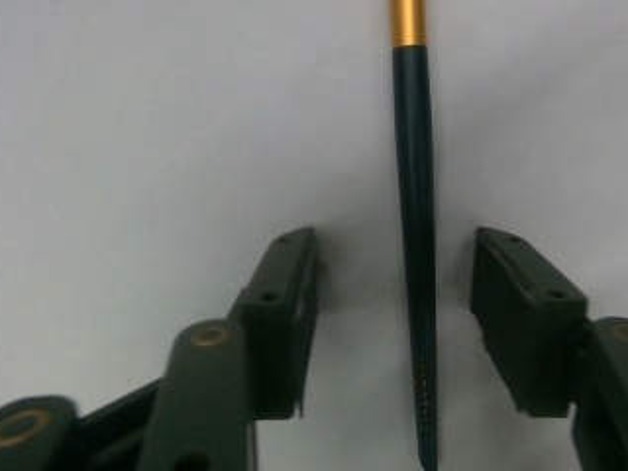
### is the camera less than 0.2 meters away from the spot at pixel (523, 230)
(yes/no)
yes

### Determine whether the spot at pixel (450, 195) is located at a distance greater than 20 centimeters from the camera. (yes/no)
no

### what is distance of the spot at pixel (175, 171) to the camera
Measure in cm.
10.6 centimeters

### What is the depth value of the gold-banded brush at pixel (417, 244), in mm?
100 millimeters

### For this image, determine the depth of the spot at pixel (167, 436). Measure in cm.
5.1 centimeters

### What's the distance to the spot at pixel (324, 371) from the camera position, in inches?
4.6 inches

